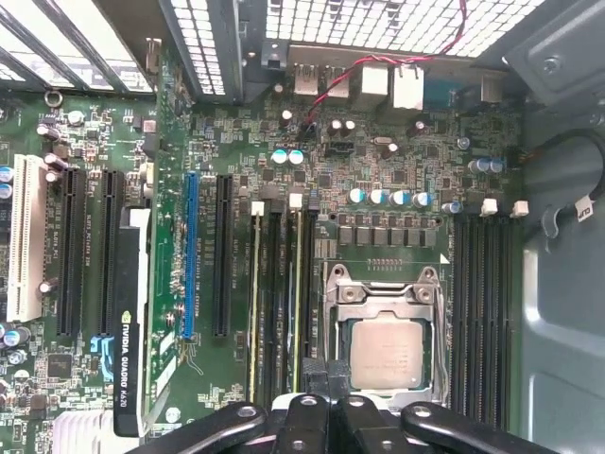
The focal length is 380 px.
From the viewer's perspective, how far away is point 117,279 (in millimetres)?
142

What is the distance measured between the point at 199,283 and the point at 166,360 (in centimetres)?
5.5

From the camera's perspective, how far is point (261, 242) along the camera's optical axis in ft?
0.703

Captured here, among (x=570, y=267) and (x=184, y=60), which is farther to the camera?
(x=570, y=267)

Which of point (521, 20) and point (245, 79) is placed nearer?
point (521, 20)

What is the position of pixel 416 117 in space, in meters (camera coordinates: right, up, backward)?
(0.071, 0.070, -0.229)

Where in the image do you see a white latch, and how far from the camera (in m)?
[295,199], 0.201 m

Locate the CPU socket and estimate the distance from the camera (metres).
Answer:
(385, 355), 0.217 metres

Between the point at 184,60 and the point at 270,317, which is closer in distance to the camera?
the point at 184,60

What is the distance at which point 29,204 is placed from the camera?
19.0 centimetres

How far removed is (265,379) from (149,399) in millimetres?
81

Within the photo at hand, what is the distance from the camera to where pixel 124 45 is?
15.3 centimetres

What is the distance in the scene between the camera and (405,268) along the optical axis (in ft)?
0.743

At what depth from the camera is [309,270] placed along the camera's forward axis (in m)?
0.217

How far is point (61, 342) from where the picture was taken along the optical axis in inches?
8.02

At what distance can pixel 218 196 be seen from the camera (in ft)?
0.680

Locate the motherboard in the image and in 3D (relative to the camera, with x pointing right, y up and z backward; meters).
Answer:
(397, 142), at (0.059, 0.055, -0.228)

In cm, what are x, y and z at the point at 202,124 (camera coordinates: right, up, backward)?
(-5.7, 6.2, -21.6)

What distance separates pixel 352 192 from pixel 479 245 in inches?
3.49
